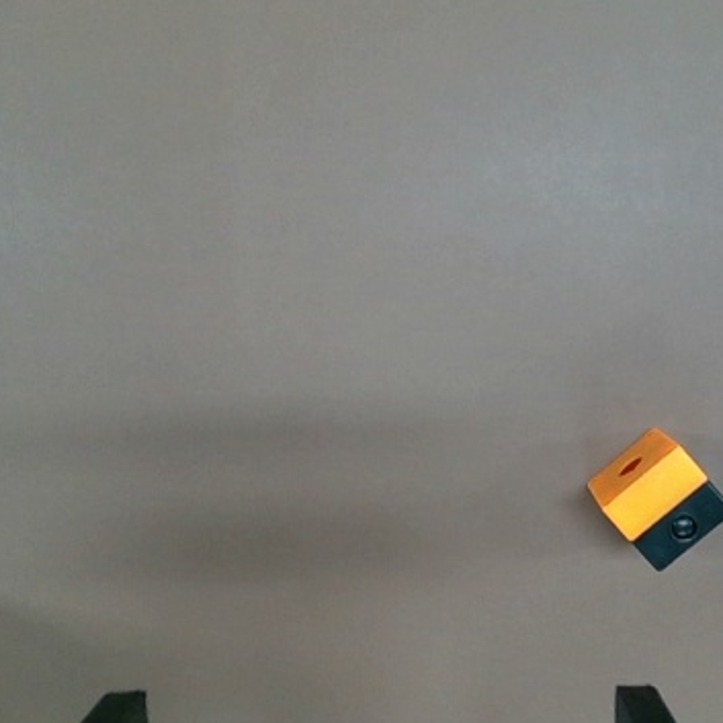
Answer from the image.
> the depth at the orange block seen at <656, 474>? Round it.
Estimated at 56 centimeters.
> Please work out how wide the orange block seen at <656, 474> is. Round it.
Roughly 7 centimeters.
